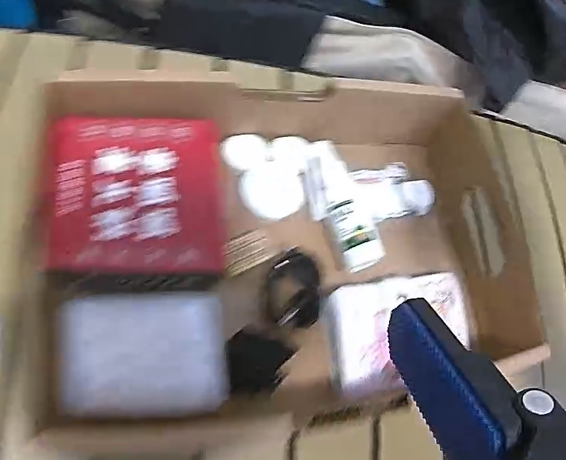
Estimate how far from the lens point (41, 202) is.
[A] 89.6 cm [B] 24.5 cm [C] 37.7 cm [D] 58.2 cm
B
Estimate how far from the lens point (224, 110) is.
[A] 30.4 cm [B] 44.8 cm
A
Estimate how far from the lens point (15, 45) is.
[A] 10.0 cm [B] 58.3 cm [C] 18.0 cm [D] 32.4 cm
D
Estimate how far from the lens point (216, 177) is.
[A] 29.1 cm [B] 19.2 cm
A
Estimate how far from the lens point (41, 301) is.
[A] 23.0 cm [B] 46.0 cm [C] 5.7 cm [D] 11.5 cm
A
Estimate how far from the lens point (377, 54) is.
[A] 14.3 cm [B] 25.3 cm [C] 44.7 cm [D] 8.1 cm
C
